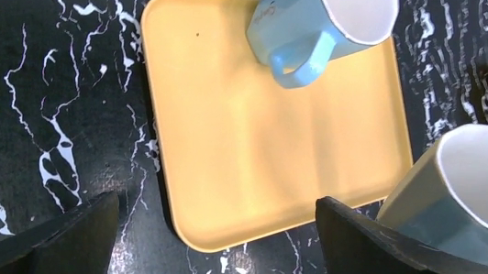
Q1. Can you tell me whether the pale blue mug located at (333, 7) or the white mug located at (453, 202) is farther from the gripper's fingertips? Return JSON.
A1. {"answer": "pale blue mug"}

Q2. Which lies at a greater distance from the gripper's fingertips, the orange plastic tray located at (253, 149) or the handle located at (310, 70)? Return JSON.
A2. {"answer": "orange plastic tray"}

